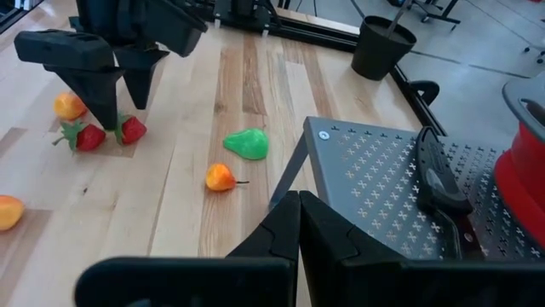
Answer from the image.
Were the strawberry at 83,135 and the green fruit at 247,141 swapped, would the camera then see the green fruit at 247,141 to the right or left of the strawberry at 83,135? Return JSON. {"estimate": "left"}
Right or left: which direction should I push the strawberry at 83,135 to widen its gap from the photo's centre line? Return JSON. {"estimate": "left"}
